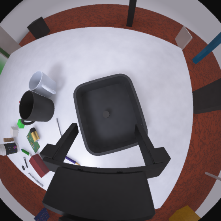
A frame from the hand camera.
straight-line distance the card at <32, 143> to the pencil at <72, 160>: 20.2 centimetres.
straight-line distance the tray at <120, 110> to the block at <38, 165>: 35.3 centimetres.
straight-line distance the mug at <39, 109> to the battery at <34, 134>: 12.7 centimetres.
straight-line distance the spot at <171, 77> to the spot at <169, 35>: 232.2 centimetres.
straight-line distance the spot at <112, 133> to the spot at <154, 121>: 13.4 centimetres.
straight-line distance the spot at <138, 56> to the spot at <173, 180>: 52.2 centimetres.
